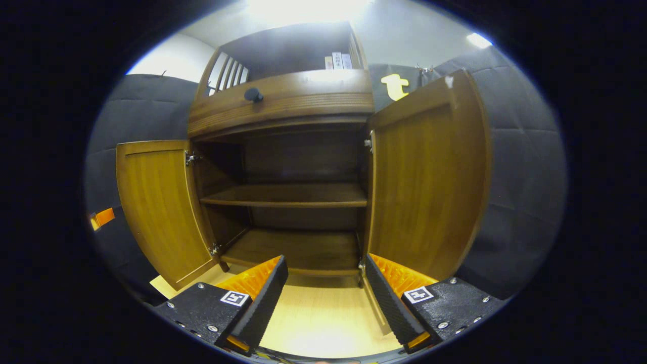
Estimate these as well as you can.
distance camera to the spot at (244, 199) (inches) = 16.1
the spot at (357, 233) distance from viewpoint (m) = 0.661
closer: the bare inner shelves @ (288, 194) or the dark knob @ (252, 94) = dark knob
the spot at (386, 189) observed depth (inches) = 11.1
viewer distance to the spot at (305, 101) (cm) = 32.5
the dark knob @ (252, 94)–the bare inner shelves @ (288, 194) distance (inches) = 12.6
